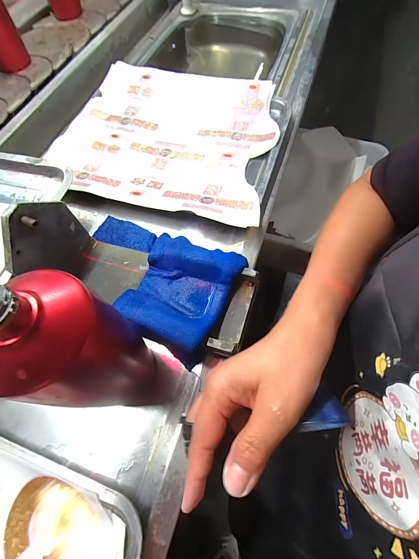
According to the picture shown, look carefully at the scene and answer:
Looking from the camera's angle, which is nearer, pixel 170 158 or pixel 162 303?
pixel 162 303

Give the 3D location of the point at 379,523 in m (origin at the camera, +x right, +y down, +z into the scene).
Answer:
(0.121, 0.173, 0.193)

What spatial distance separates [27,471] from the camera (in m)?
0.262

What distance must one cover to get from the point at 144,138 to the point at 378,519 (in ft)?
1.894

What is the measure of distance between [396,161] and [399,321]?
0.562 feet

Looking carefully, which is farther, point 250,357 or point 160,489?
point 160,489

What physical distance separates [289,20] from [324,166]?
0.445 m

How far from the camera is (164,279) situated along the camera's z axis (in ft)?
1.082

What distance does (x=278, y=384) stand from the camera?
6.90 inches

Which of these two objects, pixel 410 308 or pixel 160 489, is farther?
pixel 160 489

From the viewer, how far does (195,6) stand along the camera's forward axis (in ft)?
2.573

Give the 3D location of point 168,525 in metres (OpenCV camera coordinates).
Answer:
(-0.037, 0.221, 0.245)

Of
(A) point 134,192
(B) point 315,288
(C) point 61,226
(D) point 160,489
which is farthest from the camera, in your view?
(A) point 134,192

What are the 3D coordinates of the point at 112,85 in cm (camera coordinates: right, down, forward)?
(-19.9, -39.9, 56.1)

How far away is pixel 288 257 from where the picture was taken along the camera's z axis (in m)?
0.984

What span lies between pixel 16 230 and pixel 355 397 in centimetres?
35.6

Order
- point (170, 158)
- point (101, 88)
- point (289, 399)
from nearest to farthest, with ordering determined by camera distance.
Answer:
point (289, 399) → point (170, 158) → point (101, 88)

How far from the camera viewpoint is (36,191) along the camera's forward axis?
1.275 ft

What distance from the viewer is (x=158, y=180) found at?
0.441m

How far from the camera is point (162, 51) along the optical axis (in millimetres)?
897

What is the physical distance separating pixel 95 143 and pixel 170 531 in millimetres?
564

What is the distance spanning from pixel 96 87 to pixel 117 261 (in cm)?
43.1

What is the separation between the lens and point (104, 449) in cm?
28.5
